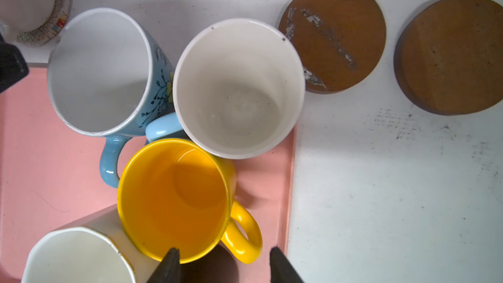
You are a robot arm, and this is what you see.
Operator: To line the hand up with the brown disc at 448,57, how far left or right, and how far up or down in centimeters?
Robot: Move 22.3 centimeters to the right and 7.5 centimeters up to align with the brown disc at 448,57.
